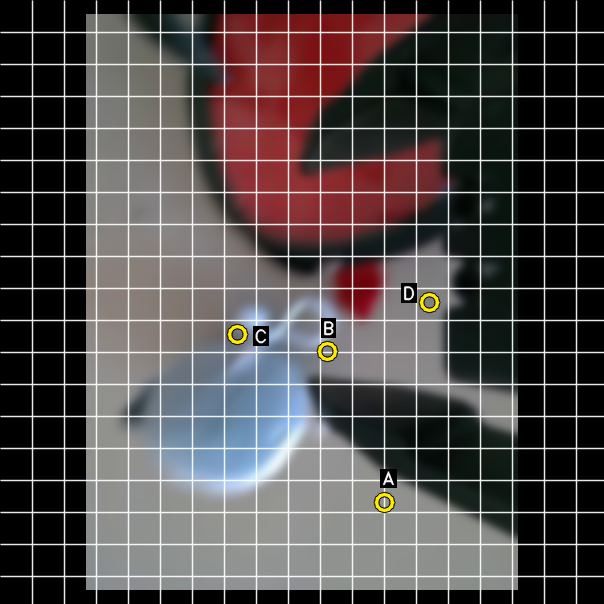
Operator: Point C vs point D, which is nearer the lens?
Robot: Point D
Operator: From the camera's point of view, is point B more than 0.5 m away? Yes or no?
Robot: No
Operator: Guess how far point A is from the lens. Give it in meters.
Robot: 0.212 m
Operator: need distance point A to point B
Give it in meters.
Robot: 0.096 m
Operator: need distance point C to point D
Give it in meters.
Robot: 0.130 m
